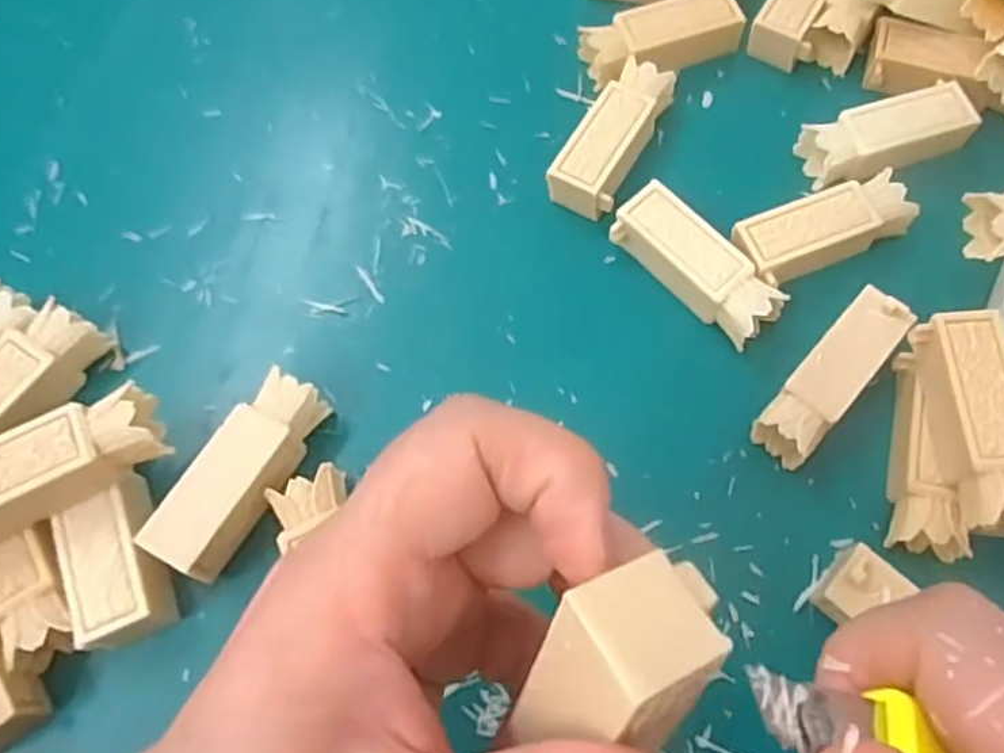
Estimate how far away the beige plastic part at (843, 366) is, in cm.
25.8
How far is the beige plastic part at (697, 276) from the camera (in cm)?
27.4
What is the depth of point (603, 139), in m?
0.28
